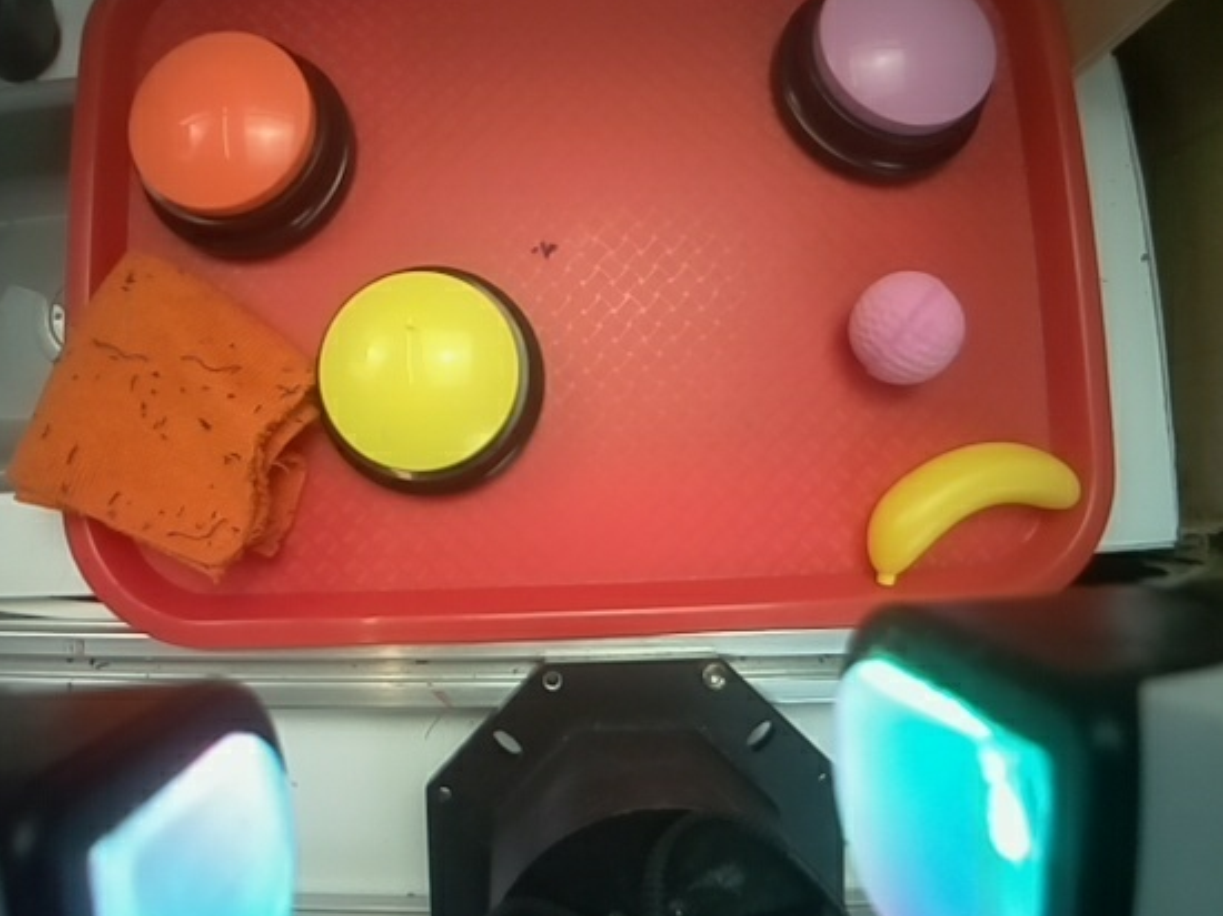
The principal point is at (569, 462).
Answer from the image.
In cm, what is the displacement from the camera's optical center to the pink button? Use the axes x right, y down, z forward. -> (12.6, -15.8, 27.0)
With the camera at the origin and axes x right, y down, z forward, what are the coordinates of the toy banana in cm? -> (15.7, 1.5, 28.0)
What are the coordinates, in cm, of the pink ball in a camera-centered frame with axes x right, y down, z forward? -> (12.1, -4.8, 26.1)
